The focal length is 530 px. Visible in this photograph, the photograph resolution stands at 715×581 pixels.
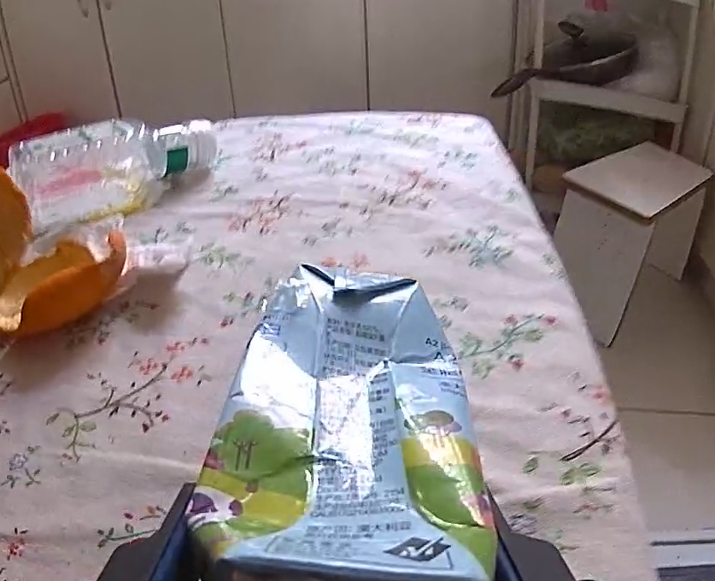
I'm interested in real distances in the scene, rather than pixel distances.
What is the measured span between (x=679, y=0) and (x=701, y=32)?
0.087 m

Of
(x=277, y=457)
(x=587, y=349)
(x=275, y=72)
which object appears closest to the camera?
(x=277, y=457)

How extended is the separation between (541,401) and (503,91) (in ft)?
2.939

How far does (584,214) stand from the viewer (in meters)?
0.795

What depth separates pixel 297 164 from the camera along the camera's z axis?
0.405 m

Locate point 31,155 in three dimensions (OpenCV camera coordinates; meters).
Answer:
(-0.214, -0.098, 0.296)

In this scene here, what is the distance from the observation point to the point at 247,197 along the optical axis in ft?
1.188

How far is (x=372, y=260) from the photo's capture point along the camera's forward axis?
0.289 metres

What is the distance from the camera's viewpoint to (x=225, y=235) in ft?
1.054

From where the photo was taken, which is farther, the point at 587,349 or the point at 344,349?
the point at 587,349

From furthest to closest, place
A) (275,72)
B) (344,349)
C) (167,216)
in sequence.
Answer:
(275,72) > (167,216) > (344,349)

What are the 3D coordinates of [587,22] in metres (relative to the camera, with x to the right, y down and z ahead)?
(0.507, -0.612, 0.984)

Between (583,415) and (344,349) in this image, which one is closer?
(344,349)

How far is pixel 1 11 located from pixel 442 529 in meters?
1.799

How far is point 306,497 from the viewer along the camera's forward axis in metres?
0.092

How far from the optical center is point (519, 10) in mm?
1108

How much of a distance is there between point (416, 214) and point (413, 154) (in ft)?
0.332

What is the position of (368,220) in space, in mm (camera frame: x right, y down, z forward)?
(7, -44, 326)

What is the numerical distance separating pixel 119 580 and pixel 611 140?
119.8cm

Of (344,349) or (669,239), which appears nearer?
(344,349)

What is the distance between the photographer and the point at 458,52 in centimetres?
120.3

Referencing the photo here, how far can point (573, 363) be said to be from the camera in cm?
21.5

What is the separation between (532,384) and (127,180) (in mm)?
298
